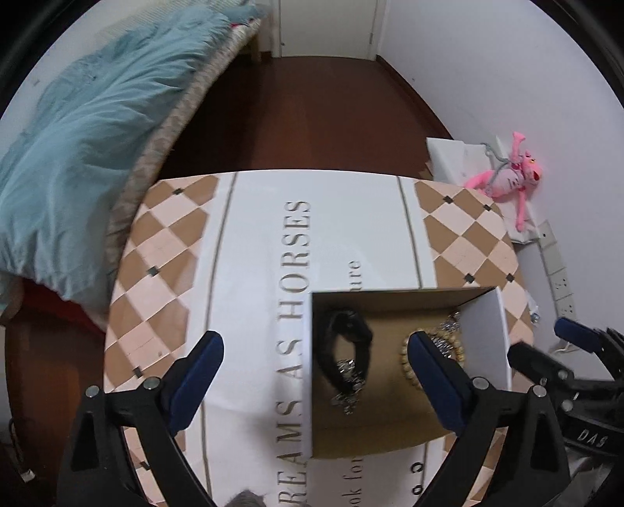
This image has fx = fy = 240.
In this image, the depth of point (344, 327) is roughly 7.9 inches.
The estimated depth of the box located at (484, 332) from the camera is 7.2 inches.
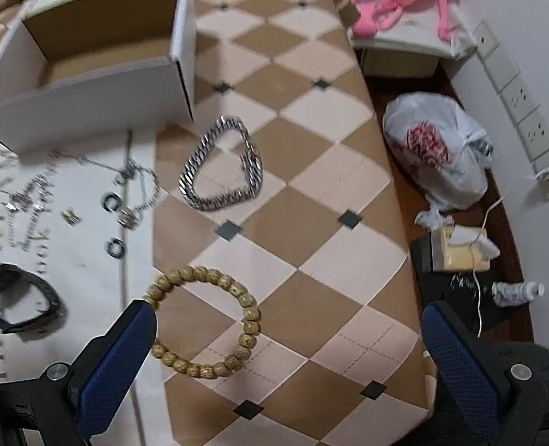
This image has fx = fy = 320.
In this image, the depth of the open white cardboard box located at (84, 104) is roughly 7.3 inches.
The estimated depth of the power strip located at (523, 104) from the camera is 19.4 inches.
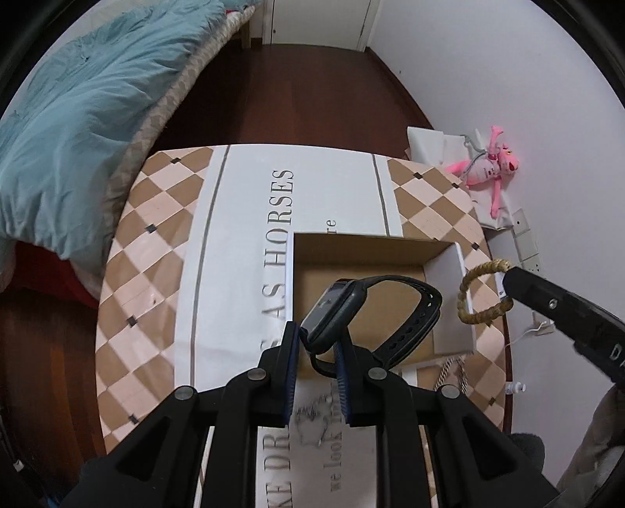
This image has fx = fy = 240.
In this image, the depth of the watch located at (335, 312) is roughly 4.0 inches.
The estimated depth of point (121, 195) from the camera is 12.1 inches.
